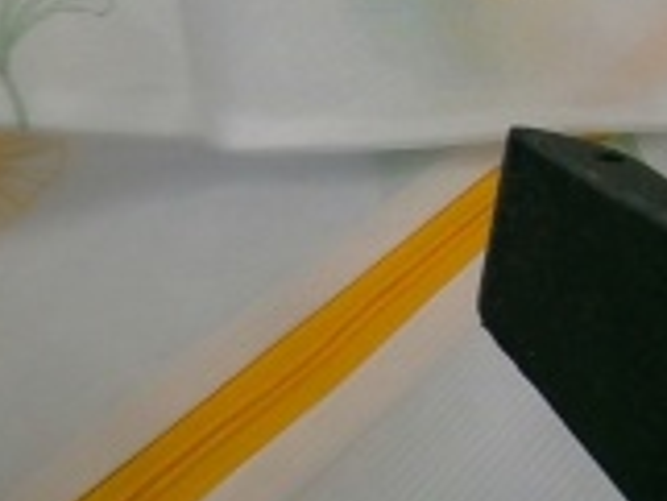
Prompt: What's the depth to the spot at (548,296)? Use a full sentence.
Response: From the viewpoint of this photo, the spot at (548,296) is 10.4 cm away.

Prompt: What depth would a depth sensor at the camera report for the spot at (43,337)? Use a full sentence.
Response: In this image, the depth of the spot at (43,337) is roughly 15.9 cm.

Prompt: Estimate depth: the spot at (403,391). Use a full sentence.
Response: Looking through the camera, the spot at (403,391) is about 16.5 cm away.

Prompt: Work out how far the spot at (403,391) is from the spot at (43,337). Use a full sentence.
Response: A string stretched from the spot at (403,391) to the spot at (43,337) would measure 6.5 cm.

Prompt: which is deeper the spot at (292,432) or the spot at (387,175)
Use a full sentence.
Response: Of the spot at (292,432) and the spot at (387,175), the more distant from the viewpoint is the spot at (387,175).

